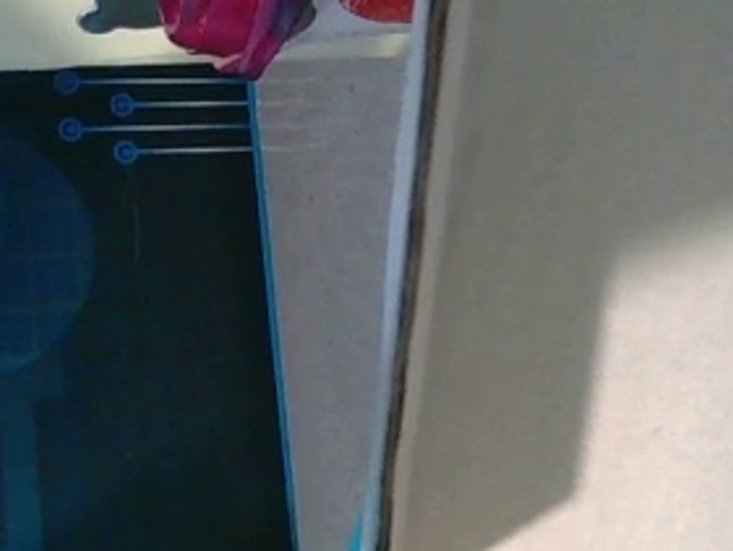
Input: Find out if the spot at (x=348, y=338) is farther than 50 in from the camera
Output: No.
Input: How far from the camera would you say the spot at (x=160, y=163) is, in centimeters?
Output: 77.3 cm.
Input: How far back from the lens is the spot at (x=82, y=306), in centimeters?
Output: 73.9 cm.
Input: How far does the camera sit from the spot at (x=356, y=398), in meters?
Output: 0.544 m.
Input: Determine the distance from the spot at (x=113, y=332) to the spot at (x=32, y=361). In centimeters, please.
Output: 6.0 cm.
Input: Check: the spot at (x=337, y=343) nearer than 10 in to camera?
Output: No.
